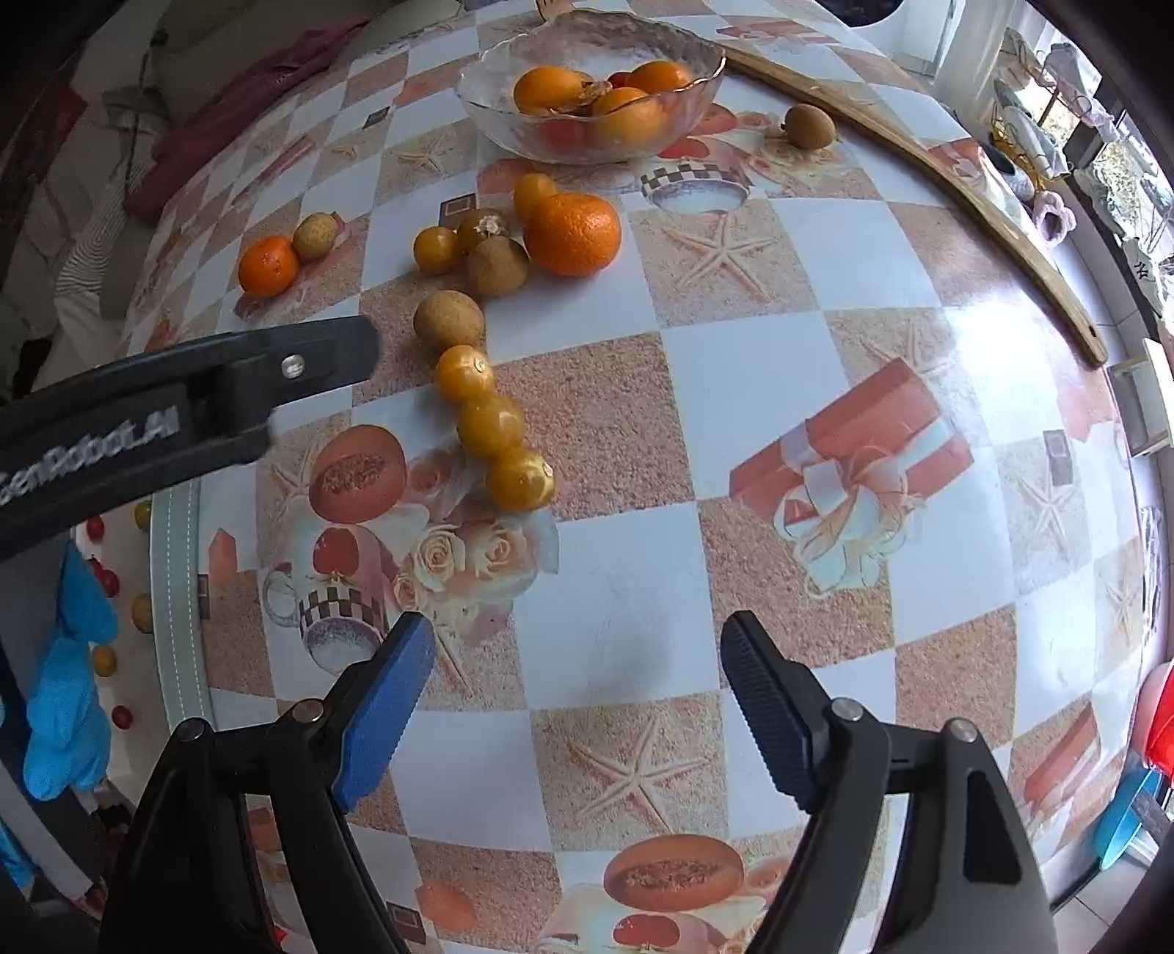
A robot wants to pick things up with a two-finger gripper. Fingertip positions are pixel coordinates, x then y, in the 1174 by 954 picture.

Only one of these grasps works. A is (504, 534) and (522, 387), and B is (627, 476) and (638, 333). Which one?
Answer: A

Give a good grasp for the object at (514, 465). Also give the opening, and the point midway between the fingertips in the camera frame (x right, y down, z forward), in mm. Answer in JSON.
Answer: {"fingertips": [[459, 489], [567, 423]], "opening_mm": 45, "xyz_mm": [-22, -15, 155]}

